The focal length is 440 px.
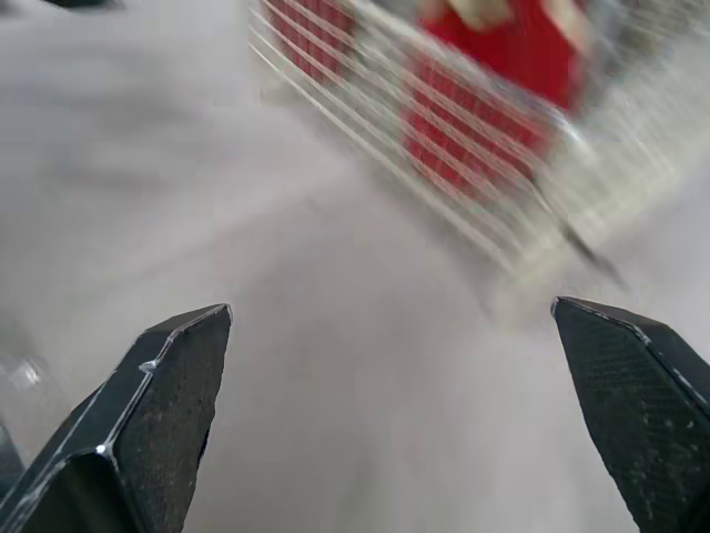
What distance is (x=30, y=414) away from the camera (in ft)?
0.548

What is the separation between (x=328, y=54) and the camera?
11.17 inches

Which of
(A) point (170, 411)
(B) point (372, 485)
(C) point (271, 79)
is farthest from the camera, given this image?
(C) point (271, 79)

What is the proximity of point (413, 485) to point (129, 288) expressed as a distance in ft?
0.505

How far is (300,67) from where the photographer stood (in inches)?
12.01

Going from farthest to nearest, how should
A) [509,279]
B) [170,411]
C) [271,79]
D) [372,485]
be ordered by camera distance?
[271,79]
[509,279]
[372,485]
[170,411]

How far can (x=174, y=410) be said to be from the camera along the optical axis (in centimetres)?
7.1

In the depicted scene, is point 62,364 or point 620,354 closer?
point 620,354

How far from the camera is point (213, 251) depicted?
0.221m

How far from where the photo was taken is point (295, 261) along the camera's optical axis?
0.217 meters

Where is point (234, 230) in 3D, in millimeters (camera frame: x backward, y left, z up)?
(-230, 63, 21)

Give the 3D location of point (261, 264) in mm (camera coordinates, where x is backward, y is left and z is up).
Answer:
(-215, 46, 2)

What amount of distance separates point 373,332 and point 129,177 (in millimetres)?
176

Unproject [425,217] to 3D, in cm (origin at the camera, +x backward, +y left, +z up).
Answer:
(-23.4, -3.9, 2.8)

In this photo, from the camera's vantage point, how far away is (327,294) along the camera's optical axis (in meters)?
0.204

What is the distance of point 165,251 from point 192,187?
0.162 feet

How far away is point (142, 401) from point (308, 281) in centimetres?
14.8

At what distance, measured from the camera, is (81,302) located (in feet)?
0.655

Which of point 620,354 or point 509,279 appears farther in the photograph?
point 509,279

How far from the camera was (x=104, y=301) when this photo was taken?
0.657 feet

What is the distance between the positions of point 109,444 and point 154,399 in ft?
0.033

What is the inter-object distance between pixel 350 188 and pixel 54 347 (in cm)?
16.4
